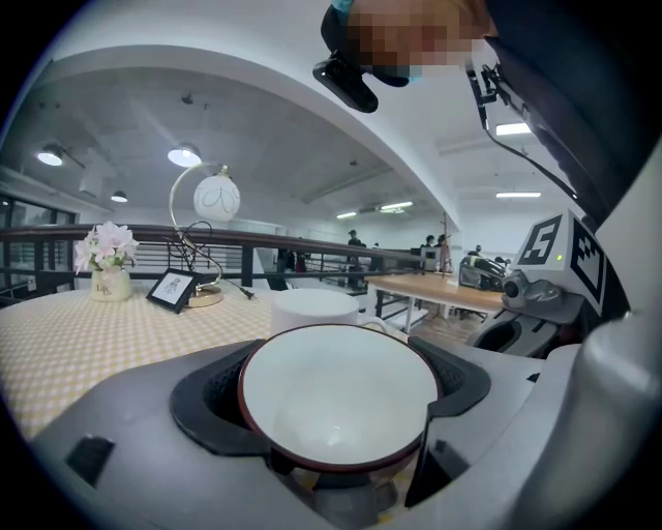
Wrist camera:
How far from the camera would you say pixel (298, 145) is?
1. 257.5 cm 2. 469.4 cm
1. 257.5 cm
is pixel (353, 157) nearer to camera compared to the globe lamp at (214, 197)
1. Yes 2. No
2. No
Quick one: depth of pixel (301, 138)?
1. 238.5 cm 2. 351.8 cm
1. 238.5 cm
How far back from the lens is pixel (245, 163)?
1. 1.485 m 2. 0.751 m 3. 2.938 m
3. 2.938 m
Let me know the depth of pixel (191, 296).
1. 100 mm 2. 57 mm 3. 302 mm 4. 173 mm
3. 302 mm
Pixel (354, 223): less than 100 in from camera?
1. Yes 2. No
2. No
